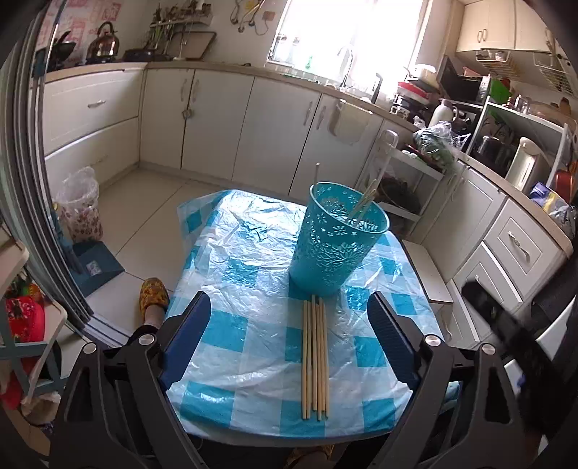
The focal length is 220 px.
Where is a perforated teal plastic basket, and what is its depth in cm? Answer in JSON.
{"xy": [334, 245], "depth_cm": 29.3}
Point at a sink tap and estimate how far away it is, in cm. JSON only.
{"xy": [350, 48], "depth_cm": 118.1}
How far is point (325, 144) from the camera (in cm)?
116.6
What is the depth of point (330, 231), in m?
0.286
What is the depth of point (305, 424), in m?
0.189
